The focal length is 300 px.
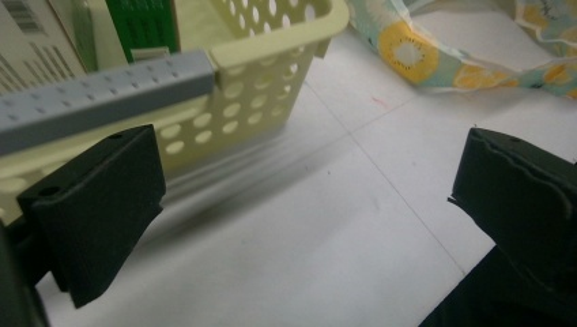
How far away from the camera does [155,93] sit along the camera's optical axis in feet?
0.29

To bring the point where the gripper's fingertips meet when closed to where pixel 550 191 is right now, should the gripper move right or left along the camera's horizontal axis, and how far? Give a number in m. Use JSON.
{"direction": "right", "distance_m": 0.048}

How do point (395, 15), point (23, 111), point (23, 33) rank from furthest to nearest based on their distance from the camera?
point (395, 15) > point (23, 33) > point (23, 111)

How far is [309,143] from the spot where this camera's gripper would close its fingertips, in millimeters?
82

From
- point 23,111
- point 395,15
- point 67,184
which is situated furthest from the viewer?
point 395,15

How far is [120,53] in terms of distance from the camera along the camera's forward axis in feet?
0.63

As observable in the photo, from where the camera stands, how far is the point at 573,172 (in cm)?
6.1

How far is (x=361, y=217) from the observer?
17.2cm

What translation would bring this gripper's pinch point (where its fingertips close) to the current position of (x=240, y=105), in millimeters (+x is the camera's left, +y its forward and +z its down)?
(28, 37, -24)

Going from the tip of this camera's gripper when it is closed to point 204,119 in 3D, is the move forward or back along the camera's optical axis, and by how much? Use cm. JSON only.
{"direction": "forward", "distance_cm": 3.3}

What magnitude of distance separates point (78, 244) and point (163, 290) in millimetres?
90

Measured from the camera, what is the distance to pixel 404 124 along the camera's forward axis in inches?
8.41

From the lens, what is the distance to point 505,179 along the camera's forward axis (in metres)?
0.07

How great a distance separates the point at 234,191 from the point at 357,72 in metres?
0.14

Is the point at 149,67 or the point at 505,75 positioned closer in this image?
the point at 149,67

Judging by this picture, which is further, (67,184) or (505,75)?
(505,75)

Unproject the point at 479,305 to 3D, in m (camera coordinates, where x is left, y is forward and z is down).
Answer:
(-0.104, 0.159, 0.077)

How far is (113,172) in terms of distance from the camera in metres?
0.07

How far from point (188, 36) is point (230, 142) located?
0.10 meters

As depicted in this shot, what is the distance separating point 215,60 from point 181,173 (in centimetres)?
8.4

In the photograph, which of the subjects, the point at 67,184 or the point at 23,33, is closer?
the point at 67,184

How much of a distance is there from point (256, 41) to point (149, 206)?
0.07 m

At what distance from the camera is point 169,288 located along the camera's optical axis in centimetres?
13.4

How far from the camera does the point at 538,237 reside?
0.06m

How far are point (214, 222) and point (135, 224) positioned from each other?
8.1 cm

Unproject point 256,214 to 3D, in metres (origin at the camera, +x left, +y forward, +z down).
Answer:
(0.017, 0.160, 0.027)

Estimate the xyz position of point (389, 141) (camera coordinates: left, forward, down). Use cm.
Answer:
(-7.0, 20.4, -1.6)
